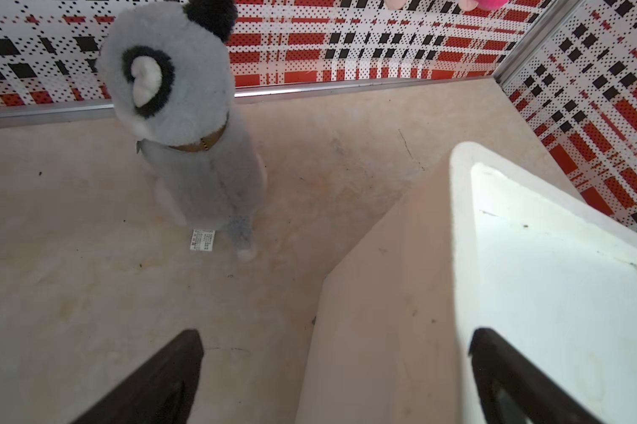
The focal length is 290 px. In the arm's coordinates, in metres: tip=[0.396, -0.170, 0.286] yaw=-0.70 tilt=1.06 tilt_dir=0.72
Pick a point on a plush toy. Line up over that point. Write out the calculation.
Plush toy: at (163, 63)
Going straight down, the gripper lands at: (272, 368)
Gap right in the image ≈ -0.113 m
Gap up in the image ≈ 0.168 m
Image right, in the arm's axes = (cos(yaw), sin(yaw)) = (cos(-0.70), sin(-0.70)) = (0.765, -0.644)
Image up, in the arm's axes = (-sin(yaw), cos(yaw)) = (0.644, 0.765)
Move = gap right × image right + gap up × image up = -0.113 × (0.765, -0.644) + 0.168 × (0.644, 0.765) = (0.022, 0.201) m
Target = tip + move = (0.396, -0.170) + (0.022, 0.201) = (0.418, 0.031) m
Distance to move = √(0.022² + 0.201²) = 0.202 m
Lined up before the move (within 0.02 m)? 0.202 ≥ 0.02, so no
